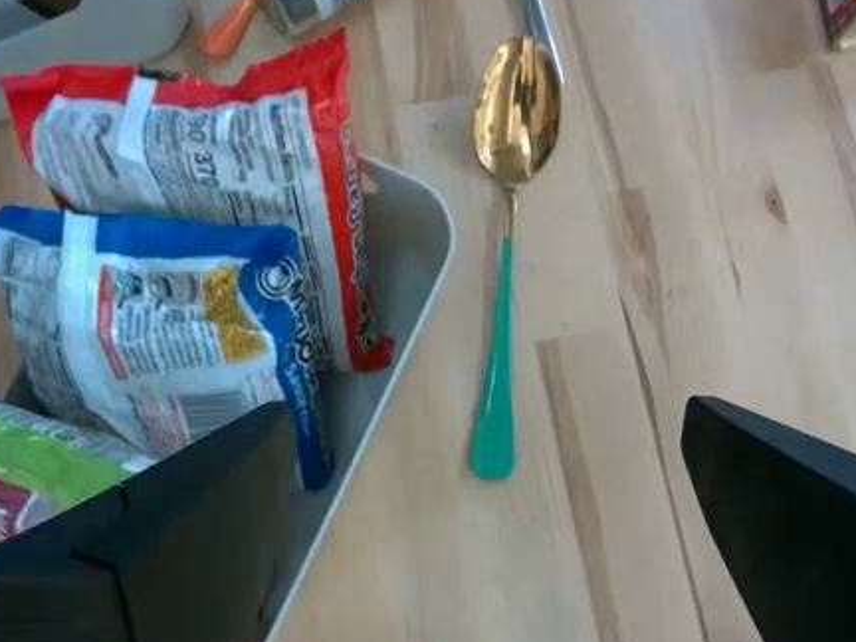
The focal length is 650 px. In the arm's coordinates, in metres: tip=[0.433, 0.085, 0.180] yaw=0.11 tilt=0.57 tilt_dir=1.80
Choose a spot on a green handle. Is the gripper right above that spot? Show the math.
Green handle: at (494, 425)
Going straight down, the gripper lands at: (501, 452)
Offset right in the picture ≈ -0.003 m
Offset up in the picture ≈ 0.011 m
Picture right, in the arm's axes = (cos(yaw), sin(yaw)) = (cos(0.11), sin(0.11)) = (0.994, 0.110)
Picture up, in the arm's axes = (-sin(yaw), cos(yaw)) = (-0.110, 0.994)
Move = offset right × picture right + offset up × picture up = -0.003 × (0.994, 0.110) + 0.011 × (-0.110, 0.994) = (-0.004, 0.011) m
Target = tip + move = (0.433, 0.085) + (-0.004, 0.011) = (0.429, 0.096) m
Distance to move = √((-0.004)² + 0.011²) = 0.012 m
Lined up (within 0.02 m)? 0.012 < 0.02, so yes
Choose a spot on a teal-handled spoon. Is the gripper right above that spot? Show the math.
Teal-handled spoon: at (520, 90)
Going straight down, the gripper lands at: (501, 452)
Offset right in the picture ≈ 0.011 m
Offset up in the picture ≈ 0.159 m
Picture right, in the arm's axes = (cos(yaw), sin(yaw)) = (cos(0.11), sin(0.11)) = (0.994, 0.110)
Picture up, in the arm's axes = (-sin(yaw), cos(yaw)) = (-0.110, 0.994)
Move = offset right × picture right + offset up × picture up = 0.011 × (0.994, 0.110) + 0.159 × (-0.110, 0.994) = (-0.007, 0.159) m
Target = tip + move = (0.433, 0.085) + (-0.007, 0.159) = (0.426, 0.244) m
Distance to move = √((-0.007)² + 0.159²) = 0.159 m
Lined up (within 0.02 m)? 0.159 ≥ 0.02, so no
